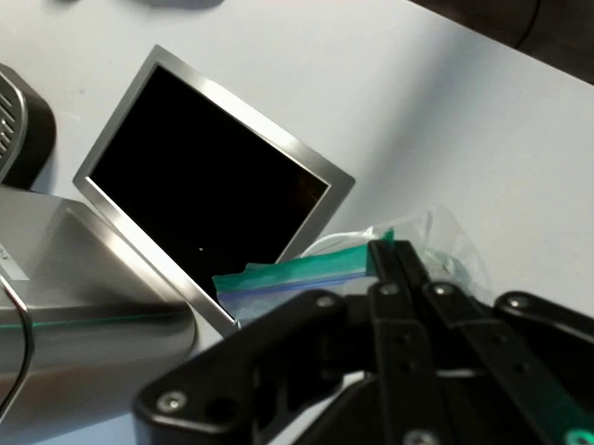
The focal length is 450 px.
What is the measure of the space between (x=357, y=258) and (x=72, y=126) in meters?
0.485

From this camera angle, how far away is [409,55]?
385 mm

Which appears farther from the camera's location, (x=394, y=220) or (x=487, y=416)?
(x=394, y=220)

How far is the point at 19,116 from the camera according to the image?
52.1 centimetres

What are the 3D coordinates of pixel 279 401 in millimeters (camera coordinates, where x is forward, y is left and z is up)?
(107, 4, -42)

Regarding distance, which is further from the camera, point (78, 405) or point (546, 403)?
point (78, 405)

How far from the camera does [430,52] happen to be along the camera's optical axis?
377 millimetres

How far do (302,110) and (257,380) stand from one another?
1.156ft

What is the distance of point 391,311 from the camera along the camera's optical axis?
11.7cm

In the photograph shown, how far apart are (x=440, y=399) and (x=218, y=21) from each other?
1.567 ft

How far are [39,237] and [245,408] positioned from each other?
362mm

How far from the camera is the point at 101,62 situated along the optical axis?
541 millimetres

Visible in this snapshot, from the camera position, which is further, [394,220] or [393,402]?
[394,220]

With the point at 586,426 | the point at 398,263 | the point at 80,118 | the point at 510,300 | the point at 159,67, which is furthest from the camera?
the point at 80,118

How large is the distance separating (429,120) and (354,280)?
0.232m

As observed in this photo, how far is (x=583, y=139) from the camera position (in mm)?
321

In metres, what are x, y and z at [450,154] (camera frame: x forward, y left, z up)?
(0.360, -0.123, 0.055)

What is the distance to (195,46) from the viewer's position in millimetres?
484

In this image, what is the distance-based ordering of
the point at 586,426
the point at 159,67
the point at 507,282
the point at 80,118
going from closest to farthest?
the point at 586,426 → the point at 507,282 → the point at 159,67 → the point at 80,118

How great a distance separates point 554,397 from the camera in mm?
77

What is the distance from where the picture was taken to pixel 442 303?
0.395ft

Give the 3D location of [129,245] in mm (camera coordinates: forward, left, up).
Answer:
(480, 175, -24)

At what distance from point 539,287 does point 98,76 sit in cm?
51.1
